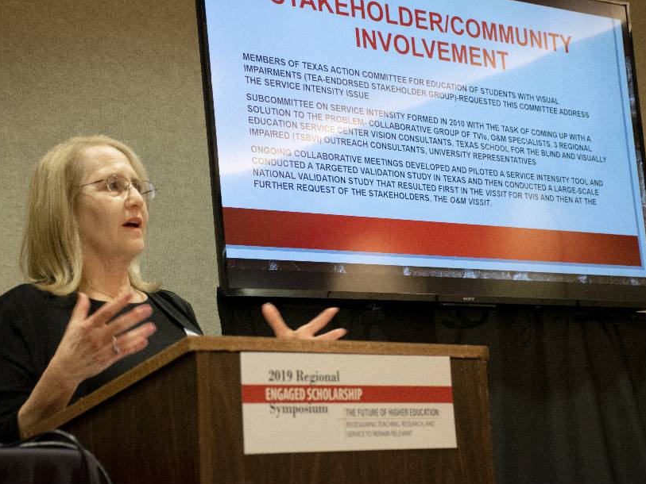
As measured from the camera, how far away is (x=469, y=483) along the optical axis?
4.54 feet

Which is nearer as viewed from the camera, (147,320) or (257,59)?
(147,320)

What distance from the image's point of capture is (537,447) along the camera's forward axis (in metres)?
2.92

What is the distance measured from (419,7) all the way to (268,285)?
1024 millimetres

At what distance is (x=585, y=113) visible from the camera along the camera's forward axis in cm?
312

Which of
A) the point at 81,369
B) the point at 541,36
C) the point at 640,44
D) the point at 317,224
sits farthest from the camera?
the point at 640,44

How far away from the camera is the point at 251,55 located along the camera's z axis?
2632mm

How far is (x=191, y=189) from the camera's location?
3.00 m

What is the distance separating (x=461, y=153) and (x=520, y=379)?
2.26 ft

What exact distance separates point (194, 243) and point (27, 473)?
6.01 ft

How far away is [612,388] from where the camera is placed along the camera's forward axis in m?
3.09

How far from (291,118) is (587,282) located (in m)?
1.02

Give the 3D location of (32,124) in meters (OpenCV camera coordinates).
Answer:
(-0.81, -0.33, 2.77)

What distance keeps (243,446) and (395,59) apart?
1860 millimetres

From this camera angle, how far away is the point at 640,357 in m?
3.14

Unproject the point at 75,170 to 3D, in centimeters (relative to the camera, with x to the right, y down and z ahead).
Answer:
(-54, -16, 217)

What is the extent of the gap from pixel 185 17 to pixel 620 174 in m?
1.44

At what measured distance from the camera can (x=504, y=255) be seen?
9.38 ft

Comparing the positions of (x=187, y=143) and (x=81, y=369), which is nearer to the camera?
(x=81, y=369)

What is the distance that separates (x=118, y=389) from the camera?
4.42 feet

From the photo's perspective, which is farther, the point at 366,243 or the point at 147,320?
the point at 366,243

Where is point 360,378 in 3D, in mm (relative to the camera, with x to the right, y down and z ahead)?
(49, 179, 1316)

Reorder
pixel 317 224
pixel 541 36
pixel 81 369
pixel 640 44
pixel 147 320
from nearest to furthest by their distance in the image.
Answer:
pixel 81 369 < pixel 147 320 < pixel 317 224 < pixel 541 36 < pixel 640 44
